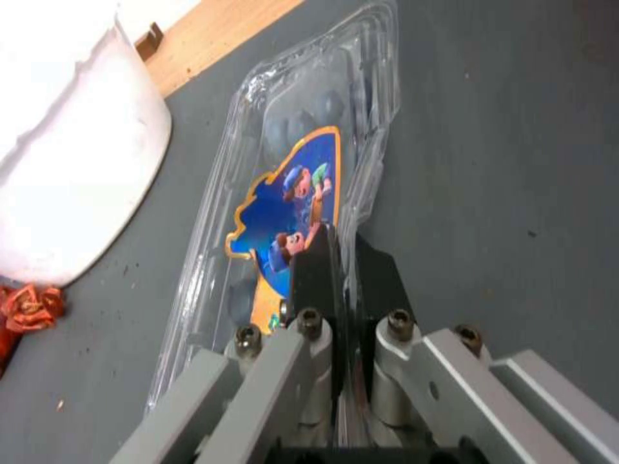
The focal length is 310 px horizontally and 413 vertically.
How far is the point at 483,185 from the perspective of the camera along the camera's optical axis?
0.442 ft

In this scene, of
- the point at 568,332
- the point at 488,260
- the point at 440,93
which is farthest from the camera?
the point at 440,93

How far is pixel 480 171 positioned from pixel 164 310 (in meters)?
0.19

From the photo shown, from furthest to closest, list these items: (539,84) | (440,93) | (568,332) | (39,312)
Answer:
(39,312), (440,93), (539,84), (568,332)

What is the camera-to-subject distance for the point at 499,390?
6.4 centimetres

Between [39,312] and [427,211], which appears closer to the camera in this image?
[427,211]

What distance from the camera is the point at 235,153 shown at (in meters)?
0.23

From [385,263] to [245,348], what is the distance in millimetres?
54

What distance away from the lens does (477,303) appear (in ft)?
0.38

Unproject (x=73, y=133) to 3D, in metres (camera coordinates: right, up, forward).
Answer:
(-0.173, 0.057, 0.227)

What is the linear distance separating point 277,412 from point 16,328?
0.33 m

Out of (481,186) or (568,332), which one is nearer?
(568,332)

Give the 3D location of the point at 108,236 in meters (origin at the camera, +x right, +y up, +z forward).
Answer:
(-0.176, -0.001, 0.270)

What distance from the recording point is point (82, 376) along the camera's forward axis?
21.6 cm

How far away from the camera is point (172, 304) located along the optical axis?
0.20 m

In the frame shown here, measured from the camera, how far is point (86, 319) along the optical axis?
0.808 ft

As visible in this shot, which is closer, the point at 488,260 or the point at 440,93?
the point at 488,260

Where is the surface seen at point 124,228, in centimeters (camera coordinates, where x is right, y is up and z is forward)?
(-16.7, 0.5, 28.1)

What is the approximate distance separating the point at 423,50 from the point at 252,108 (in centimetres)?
12.8

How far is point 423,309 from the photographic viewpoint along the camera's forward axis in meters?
0.12

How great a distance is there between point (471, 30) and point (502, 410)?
17.6cm

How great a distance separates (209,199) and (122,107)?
0.11 meters

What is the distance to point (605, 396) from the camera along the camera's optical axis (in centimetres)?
8.9
